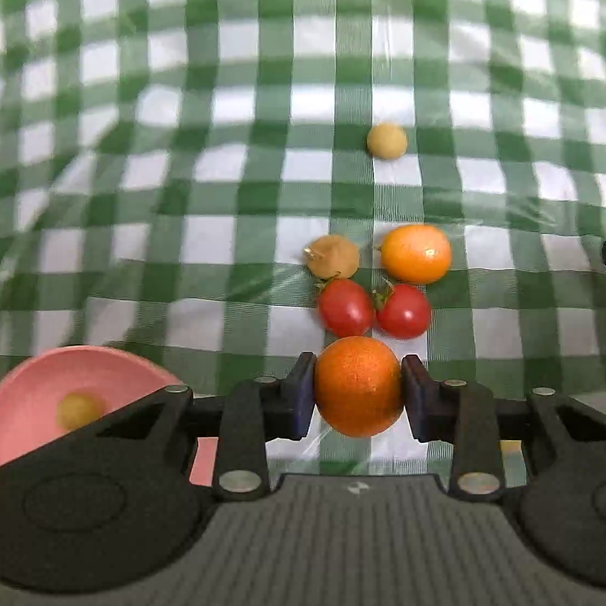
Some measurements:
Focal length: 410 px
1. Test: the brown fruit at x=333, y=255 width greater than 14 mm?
Yes.
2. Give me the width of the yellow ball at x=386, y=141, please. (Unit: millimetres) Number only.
28
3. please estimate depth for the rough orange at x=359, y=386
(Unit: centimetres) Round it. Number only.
12
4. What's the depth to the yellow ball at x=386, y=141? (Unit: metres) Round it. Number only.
0.26
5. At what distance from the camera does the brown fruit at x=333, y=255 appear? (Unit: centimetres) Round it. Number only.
23
